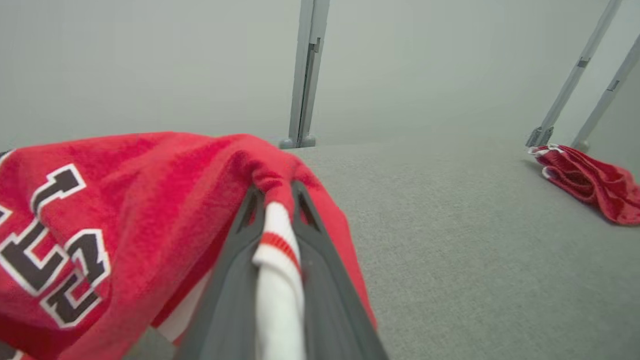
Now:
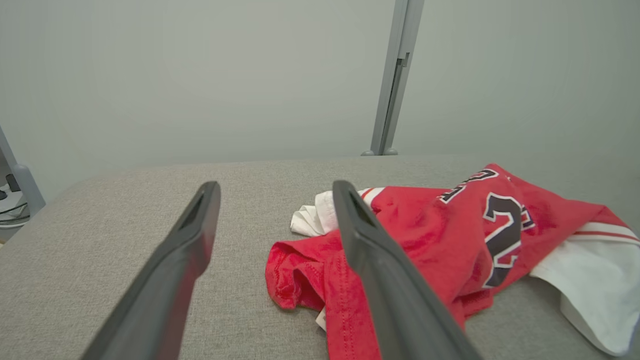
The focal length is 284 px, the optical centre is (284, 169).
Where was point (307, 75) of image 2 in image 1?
[213, 59]
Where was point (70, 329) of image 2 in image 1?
out of view
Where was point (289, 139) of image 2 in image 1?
[201, 129]
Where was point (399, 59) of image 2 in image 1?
[311, 44]
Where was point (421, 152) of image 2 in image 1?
[337, 136]
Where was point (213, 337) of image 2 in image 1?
out of view
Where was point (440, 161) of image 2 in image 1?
[346, 154]
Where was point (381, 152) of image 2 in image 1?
[299, 138]
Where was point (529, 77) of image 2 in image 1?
[432, 63]
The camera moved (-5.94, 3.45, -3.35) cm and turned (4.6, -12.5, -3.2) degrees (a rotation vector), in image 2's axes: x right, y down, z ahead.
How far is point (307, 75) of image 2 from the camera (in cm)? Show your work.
Same point in image 1: (213, 59)
Lens distortion: small
With the camera's turn undone = (213, 59) rotated by (-4.6, 12.5, 3.2) degrees = (283, 85)
Disparity in x = 283 − 307 = -24 px
Pixels from centre = 283 − 284 = -1 px
Depth = (focal length × move right − pixels from centre × move ahead) / disparity = (284 × (-5.94) − (-1) × (-3.35)) / (-24) = (-1686.96 − 3.35) / (-24) = -1690.31 / (-24) = 70.4 cm
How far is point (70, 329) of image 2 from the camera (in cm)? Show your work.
Same point in image 1: out of view, so can't triangulate
Estimated depth ≈ 22.0 cm
